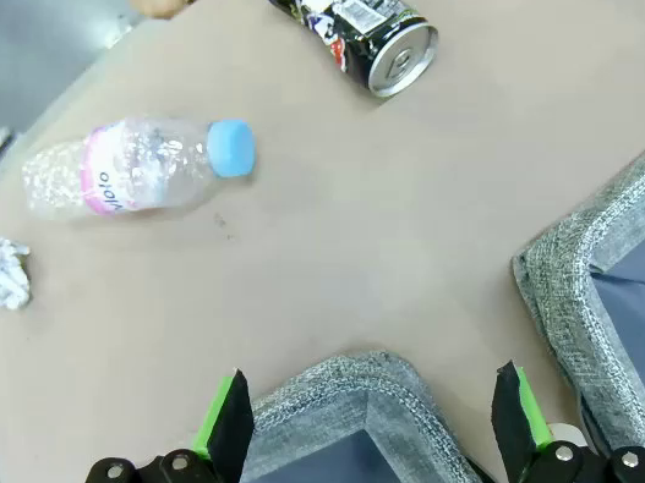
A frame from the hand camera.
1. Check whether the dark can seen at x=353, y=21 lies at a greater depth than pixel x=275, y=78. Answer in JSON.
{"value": false}
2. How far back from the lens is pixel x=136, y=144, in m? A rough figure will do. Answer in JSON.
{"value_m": 0.23}
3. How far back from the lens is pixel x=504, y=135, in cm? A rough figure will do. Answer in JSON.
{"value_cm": 24}
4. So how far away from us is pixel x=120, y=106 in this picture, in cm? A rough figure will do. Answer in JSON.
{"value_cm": 30}
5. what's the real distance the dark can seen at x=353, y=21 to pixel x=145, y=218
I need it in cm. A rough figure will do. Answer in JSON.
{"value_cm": 18}
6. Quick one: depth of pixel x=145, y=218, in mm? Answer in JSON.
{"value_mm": 277}
